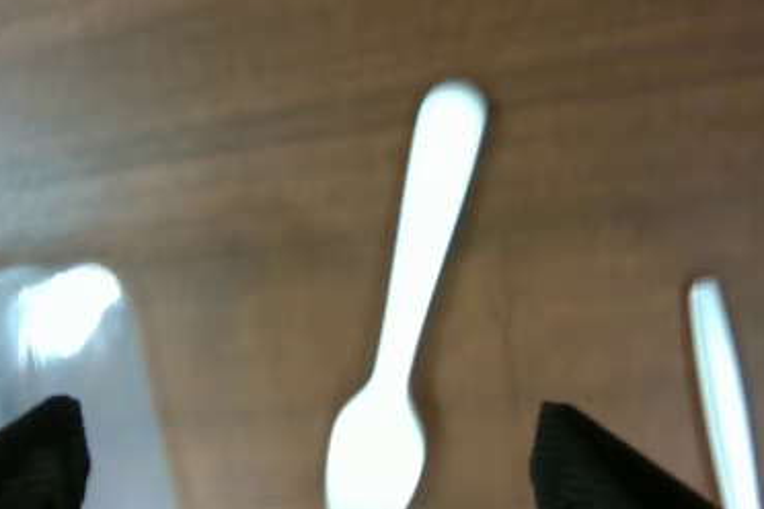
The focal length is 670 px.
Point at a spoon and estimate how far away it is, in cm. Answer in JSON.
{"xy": [376, 444], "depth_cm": 23.9}
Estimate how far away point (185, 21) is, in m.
0.248
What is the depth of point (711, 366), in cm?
21.3
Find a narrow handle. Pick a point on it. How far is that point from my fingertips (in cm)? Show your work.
Where the fingertips would meet: at (306, 431), depth ≈ 9.5 cm
Narrow handle: at (452, 109), depth ≈ 22.7 cm
Ahead = object depth − fingertip depth = 22.7 − 9.5 = 13.2 cm
Right of the fingertips ≈ 4.9 cm
Down from the fingertips ≈ -6.1 cm
Straight-line distance = √(ahead² + right² + down²) = √(13.2² + 4.9² + (-6.1)²) = 15.3 cm
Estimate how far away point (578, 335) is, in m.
0.223
